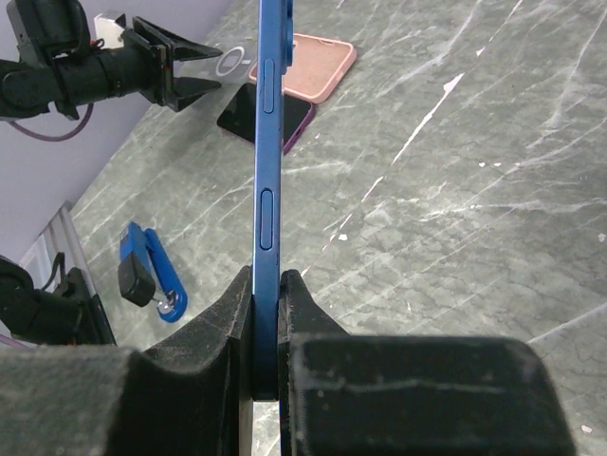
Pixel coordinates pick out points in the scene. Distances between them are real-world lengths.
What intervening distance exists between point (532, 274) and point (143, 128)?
0.62m

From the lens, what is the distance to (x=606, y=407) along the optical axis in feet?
0.70

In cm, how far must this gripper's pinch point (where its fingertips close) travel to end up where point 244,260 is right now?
26.4

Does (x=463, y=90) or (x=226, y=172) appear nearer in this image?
(x=463, y=90)

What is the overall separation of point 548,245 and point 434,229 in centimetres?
7.5

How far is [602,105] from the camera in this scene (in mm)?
283

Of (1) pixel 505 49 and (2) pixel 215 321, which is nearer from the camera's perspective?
(2) pixel 215 321

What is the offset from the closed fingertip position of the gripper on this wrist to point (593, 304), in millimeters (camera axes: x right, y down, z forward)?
(175, 25, 88)

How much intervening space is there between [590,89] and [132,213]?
535mm

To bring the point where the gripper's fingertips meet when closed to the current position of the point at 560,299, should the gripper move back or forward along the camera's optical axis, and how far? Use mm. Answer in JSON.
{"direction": "forward", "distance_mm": 98}

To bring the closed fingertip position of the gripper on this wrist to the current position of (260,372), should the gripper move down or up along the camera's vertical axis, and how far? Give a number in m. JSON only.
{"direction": "down", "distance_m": 0.020}

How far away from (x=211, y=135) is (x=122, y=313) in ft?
0.83

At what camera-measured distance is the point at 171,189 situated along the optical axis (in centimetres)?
54.5

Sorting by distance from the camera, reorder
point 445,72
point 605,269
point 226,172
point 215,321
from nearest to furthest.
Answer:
point 215,321
point 605,269
point 445,72
point 226,172

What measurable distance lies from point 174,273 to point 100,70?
256 millimetres

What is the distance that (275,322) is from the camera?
0.363 ft

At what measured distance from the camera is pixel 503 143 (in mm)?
311

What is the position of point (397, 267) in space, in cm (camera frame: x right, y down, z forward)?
(7.1, 3.0, 31.4)

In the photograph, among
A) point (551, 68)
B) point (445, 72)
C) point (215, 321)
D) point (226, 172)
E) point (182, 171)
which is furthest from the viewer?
point (182, 171)

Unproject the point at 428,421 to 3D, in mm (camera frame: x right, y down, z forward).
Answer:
(9, 14, 30)

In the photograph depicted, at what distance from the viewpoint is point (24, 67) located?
0.41 meters

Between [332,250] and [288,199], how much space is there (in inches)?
3.31

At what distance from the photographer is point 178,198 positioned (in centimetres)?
52.5

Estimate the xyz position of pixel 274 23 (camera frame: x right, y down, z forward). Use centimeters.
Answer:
(-0.9, -6.3, 12.7)

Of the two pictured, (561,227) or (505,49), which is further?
(505,49)

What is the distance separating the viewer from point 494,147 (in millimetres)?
313

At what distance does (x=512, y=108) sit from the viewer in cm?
31.9
